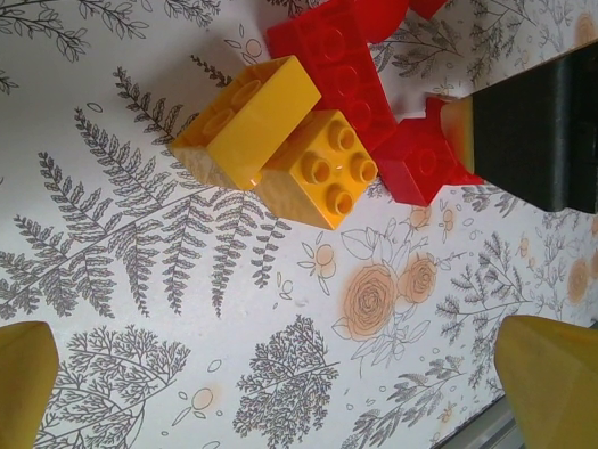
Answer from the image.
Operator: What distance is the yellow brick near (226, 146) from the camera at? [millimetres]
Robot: 142 millimetres
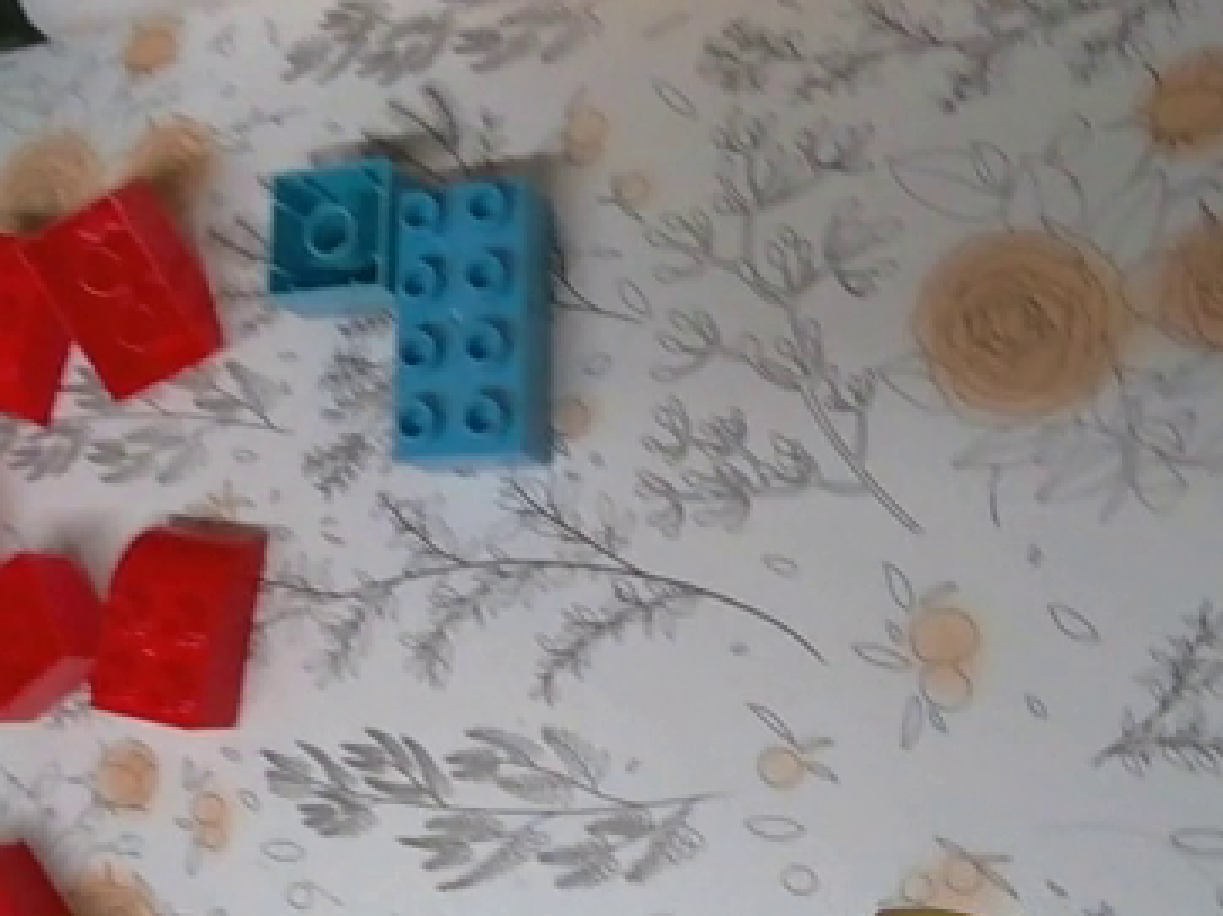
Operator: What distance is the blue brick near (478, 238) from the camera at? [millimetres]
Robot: 297 millimetres
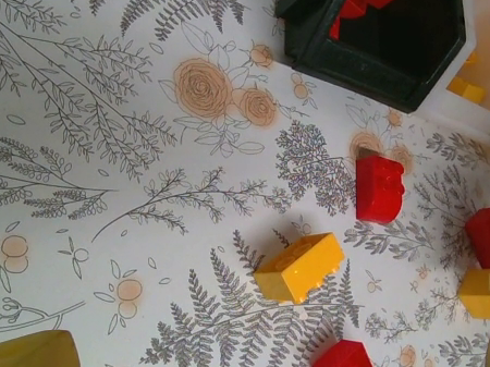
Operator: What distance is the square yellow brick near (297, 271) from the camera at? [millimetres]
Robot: 246 millimetres
